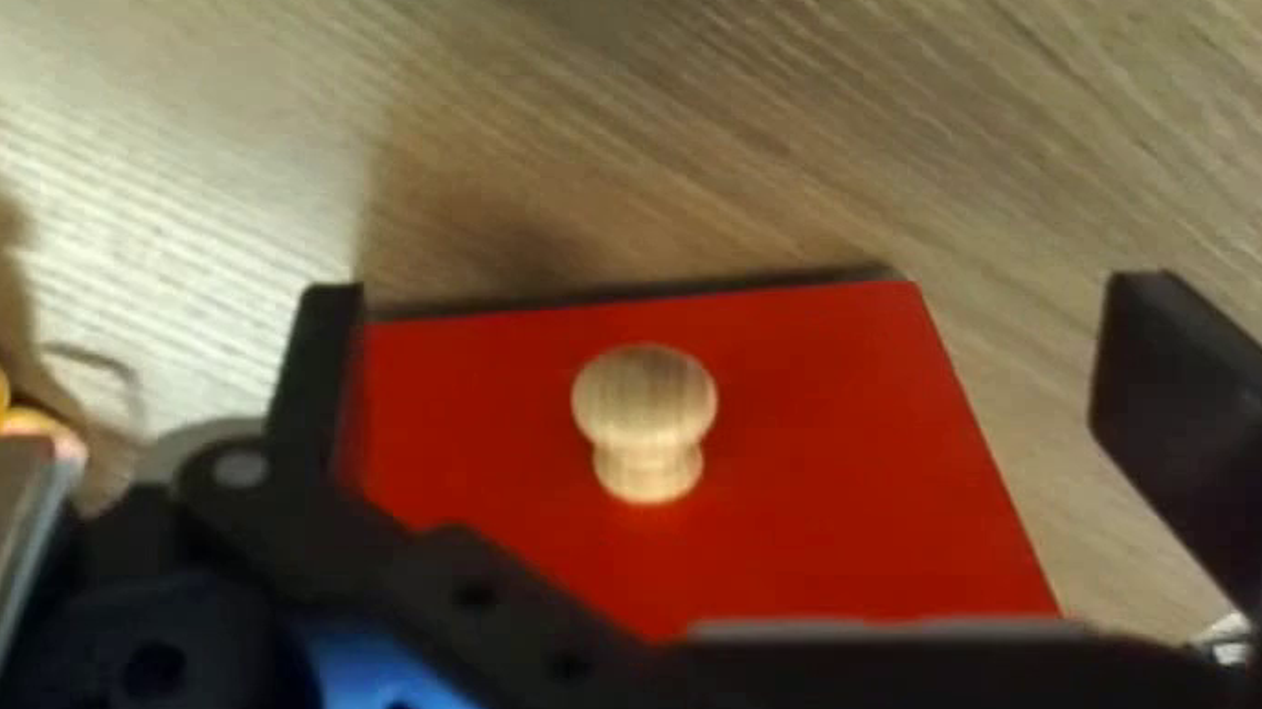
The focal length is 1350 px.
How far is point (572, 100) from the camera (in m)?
0.25
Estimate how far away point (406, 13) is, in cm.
24.1
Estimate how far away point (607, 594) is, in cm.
20.5
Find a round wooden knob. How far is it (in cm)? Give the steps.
Pixel: (645, 386)
Edges: (643, 346), (643, 502)
Size in pixels = 502 − 346 = 156 px
Actual size ≈ 2.6 cm
Distance from the camera = focal length × actual size ÷ size in pixels = 1350 × 2.6 ÷ 156 = 22.5 cm
